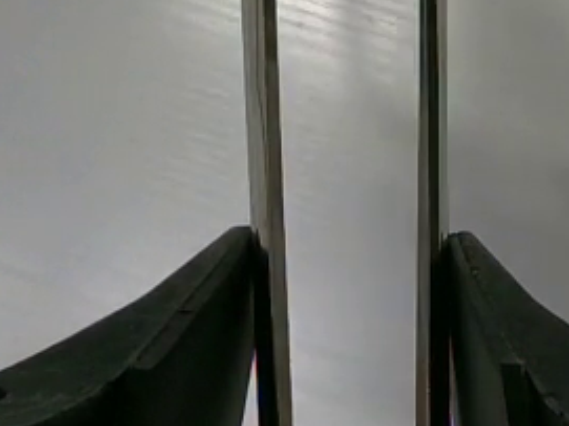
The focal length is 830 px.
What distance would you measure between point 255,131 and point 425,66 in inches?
1.99

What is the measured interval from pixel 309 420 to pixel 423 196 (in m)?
0.075

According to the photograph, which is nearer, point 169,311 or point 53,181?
point 169,311

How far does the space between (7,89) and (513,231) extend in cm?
14.9

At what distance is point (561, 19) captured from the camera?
0.682 ft

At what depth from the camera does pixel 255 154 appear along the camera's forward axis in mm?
232

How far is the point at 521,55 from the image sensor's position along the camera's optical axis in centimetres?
21.2

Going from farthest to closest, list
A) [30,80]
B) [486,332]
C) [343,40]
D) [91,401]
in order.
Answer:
1. [30,80]
2. [343,40]
3. [486,332]
4. [91,401]

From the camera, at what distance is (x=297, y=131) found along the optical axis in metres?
0.229

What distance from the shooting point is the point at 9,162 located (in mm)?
248

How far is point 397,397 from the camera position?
0.240m

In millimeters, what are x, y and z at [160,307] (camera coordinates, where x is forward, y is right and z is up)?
(108, -15, -12)

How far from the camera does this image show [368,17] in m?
0.218

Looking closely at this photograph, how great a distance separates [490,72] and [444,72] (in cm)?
1.2

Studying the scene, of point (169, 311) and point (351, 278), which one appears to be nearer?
point (169, 311)

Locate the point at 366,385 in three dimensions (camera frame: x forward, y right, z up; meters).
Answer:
(0.241, 0.024, -0.049)

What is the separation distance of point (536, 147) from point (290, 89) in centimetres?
6.9

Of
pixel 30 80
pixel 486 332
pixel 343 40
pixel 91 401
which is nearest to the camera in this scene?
pixel 91 401

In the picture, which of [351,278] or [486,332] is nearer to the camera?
[486,332]

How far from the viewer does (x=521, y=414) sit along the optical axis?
7.2cm

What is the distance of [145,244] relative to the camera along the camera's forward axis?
0.804ft

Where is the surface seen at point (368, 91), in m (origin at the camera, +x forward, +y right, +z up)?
(0.222, 0.023, 0.033)

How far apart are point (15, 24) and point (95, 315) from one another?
0.286 ft
